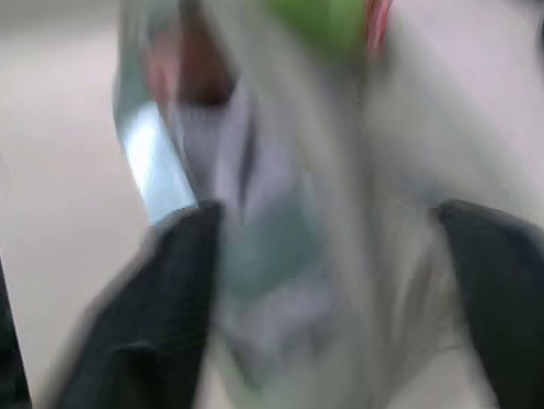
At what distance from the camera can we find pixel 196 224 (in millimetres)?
88

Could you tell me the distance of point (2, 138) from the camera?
11.17 inches

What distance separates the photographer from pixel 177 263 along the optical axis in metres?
0.075

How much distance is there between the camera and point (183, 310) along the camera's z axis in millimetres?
69

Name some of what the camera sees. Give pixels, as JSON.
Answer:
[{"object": "pouch", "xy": [274, 258]}]

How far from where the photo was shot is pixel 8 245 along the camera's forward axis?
0.831 feet

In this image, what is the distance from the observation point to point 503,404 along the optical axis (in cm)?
7.4
